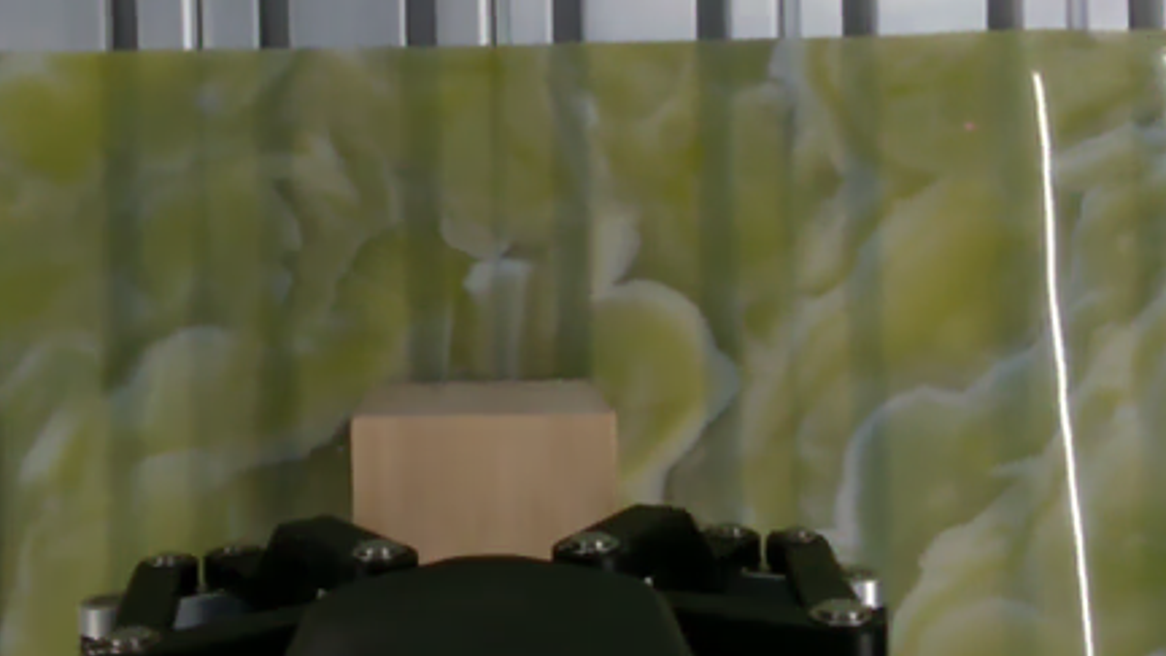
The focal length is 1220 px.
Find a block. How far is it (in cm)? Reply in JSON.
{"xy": [479, 454], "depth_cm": 26.3}
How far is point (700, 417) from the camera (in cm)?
32.9
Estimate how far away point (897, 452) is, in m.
0.33
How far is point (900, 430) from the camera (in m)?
0.33
